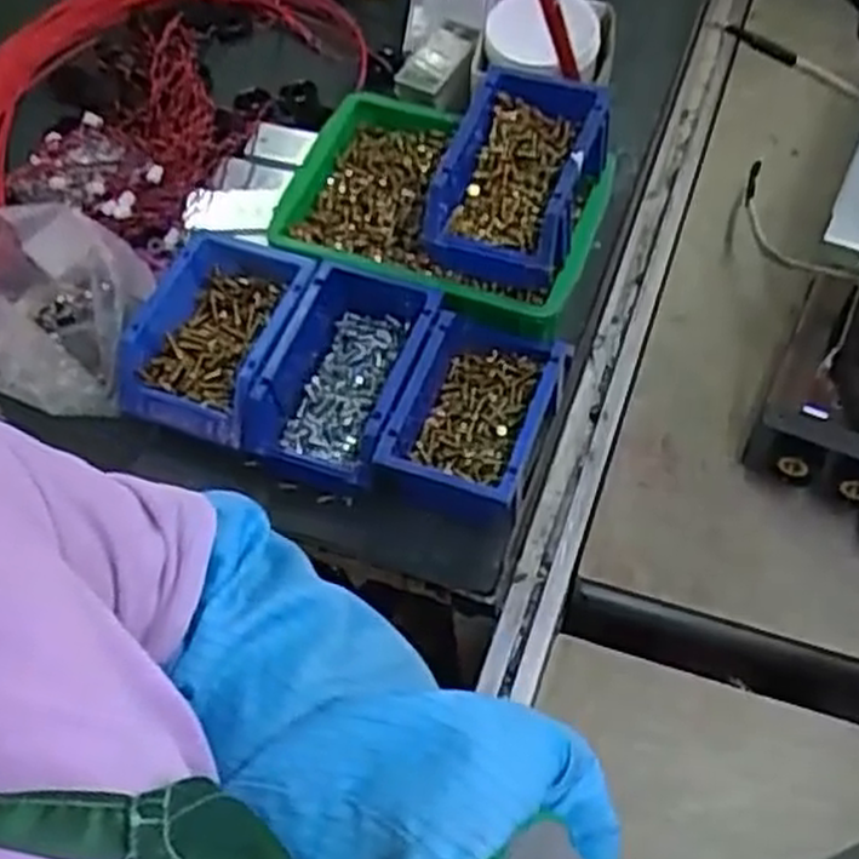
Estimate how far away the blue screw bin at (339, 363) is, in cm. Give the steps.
Edge pixels: (374, 278), (292, 476)
Real size ≈ 16.5 cm
Apparent size = √((374 − 292)² + (476 − 278)²) = 214 px
Focal length ≈ 970 px
Depth = focal length × real size ÷ apparent size = 970 × 16.5 ÷ 214 = 74.8 cm
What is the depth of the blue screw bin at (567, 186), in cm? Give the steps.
Edge pixels: (560, 79), (475, 279)
Real size ≈ 17.2 cm
Apparent size = √((560 − 475)² + (279 − 79)²) = 217 px
Depth = focal length × real size ÷ apparent size = 970 × 17.2 ÷ 217 = 76.9 cm
